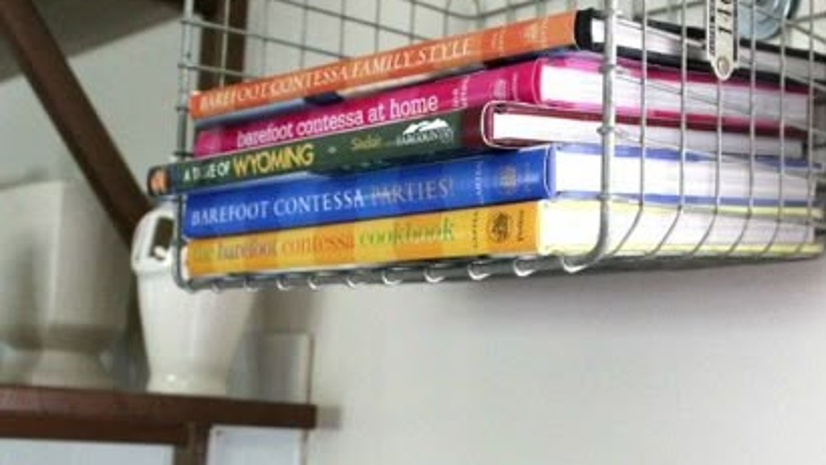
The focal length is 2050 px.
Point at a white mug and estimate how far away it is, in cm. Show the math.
Position in the image: (184, 315)
Endpoints: (146, 214), (214, 395)
Size in pixels = √((214 - 146)² + (395 - 214)²) = 193 px
True size ≈ 12.4 cm
Depth = focal length · true size / size in pixels = 2050 · 12.4 / 193 = 131.7 cm
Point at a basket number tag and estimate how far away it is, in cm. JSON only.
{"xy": [722, 15], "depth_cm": 93.5}
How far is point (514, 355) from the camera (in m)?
1.194
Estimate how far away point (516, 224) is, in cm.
88.8
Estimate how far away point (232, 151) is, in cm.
102.9
